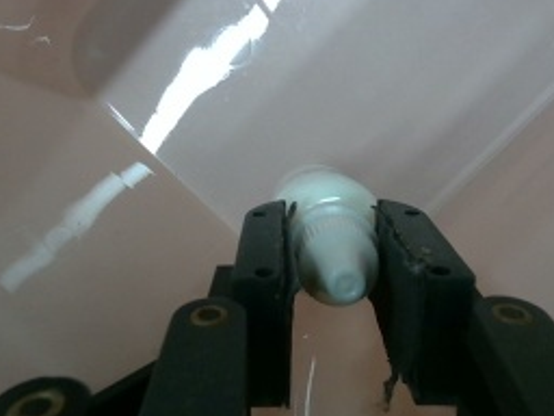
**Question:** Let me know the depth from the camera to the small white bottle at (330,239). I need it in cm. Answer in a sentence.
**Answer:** The small white bottle at (330,239) is at a depth of 9.5 cm.

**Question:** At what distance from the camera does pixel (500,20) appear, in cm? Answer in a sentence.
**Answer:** Looking through the camera, pixel (500,20) is about 16.6 cm away.

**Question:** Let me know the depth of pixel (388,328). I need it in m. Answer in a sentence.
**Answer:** The estimated depth of pixel (388,328) from the camera is 0.091 m.

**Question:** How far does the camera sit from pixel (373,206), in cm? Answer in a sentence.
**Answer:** The estimated depth of pixel (373,206) from the camera is 11.1 cm.

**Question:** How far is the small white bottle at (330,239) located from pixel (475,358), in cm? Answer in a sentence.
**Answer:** The distance of the small white bottle at (330,239) from pixel (475,358) is about 3.7 cm.

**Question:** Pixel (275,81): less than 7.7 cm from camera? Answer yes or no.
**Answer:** No

